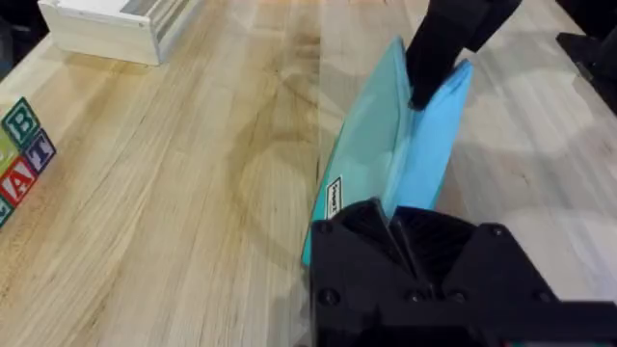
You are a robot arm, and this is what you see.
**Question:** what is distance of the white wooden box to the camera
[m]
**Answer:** 0.364

